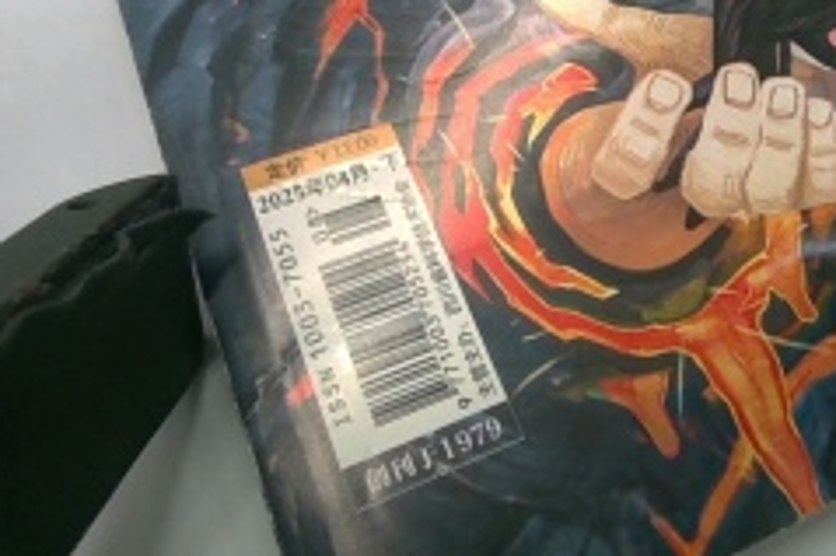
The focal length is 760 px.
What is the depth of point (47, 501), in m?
0.064
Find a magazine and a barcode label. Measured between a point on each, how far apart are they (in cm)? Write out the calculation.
Magazine: pixel (603, 61), depth ~ 10.7 cm
Barcode label: pixel (407, 393), depth ~ 8.7 cm
Gap in the image plane ~ 4.9 cm
Depth gap = 10.7 - 8.7 = 2.0 cm
Distance = sqrt(gap in the image plane**2 + depth gap**2) = sqrt(4.9**2 + 2.0**2) = 5.3 cm
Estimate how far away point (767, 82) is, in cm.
10.8
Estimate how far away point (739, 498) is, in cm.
8.7
